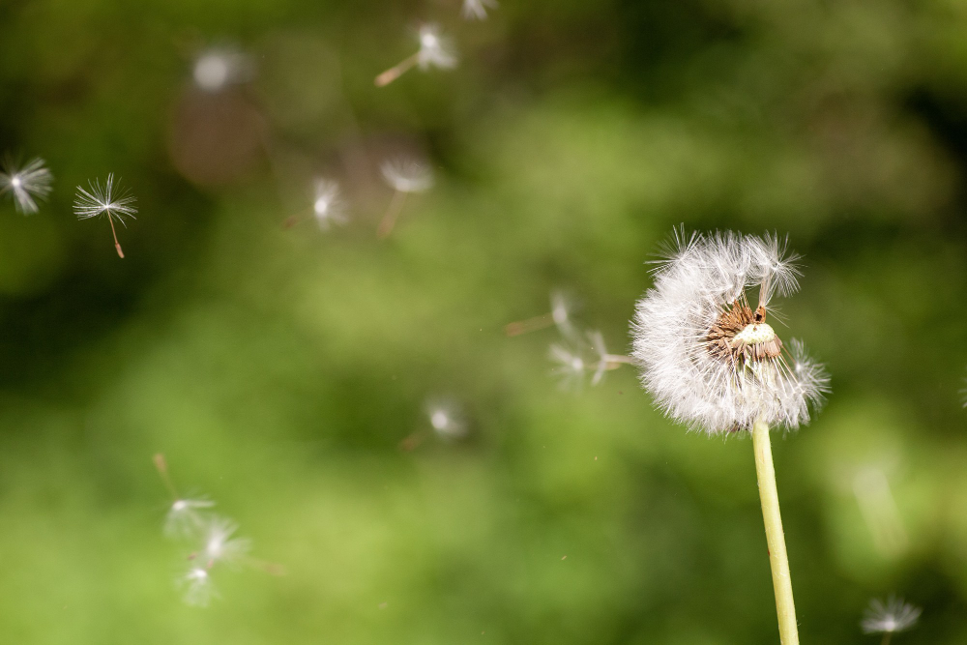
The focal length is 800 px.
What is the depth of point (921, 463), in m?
0.225
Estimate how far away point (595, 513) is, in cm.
22.2
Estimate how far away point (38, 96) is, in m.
0.227
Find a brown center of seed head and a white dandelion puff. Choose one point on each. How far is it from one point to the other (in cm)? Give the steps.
Brown center of seed head: at (743, 336), depth ≈ 15.2 cm
White dandelion puff: at (722, 337), depth ≈ 15.9 cm
Offset in the image plane ≈ 0.2 cm
Depth offset = 15.9 - 15.2 = 0.7 cm
Straight-line distance = √(offset in the image plane² + depth offset²) = √(0.2² + 0.7²) = 0.7 cm
